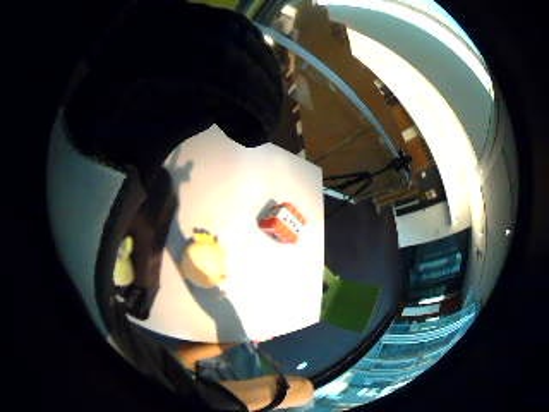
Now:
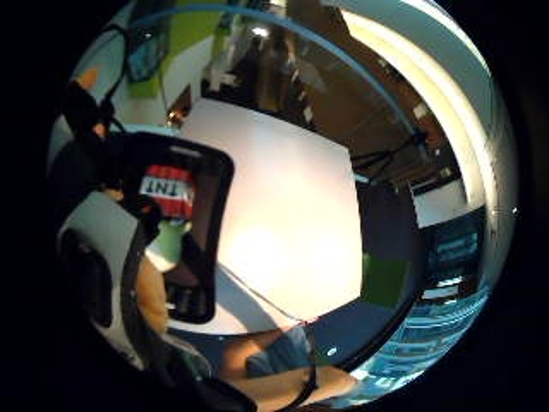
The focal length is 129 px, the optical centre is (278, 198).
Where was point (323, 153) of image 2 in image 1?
[296, 172]
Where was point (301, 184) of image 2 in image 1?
[265, 202]
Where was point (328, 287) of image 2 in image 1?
[284, 308]
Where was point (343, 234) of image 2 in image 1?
[307, 256]
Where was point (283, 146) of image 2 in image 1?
[253, 162]
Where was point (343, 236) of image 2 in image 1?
[306, 258]
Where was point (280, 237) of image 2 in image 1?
[234, 255]
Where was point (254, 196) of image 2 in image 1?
[213, 211]
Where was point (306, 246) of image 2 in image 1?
[262, 266]
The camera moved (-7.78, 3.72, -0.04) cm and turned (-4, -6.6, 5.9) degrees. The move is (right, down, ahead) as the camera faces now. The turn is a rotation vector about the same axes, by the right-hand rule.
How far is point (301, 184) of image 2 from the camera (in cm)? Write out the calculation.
In image 1: (265, 202)
Lens distortion: small
Without the rotation = (265, 202) rotated by (4, 6.6, -5.9) degrees = (280, 194)
Parallax in x = 280 - 301 = -21 px
Pixels from centre = 280 - 278 = 2 px
Depth = (focal length × move right - pixels from centre × move ahead) / parallax = (129 × (-7.78) - 2 × (-0.04)) / (-21) = (-1003.62 - (-0.08)) / (-21) = -1003.54 / (-21) = 47.8 cm
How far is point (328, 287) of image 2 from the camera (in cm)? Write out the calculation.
In image 1: (284, 308)
Lens distortion: too large to triangulate
Depth by eye ≈ 40.5 cm
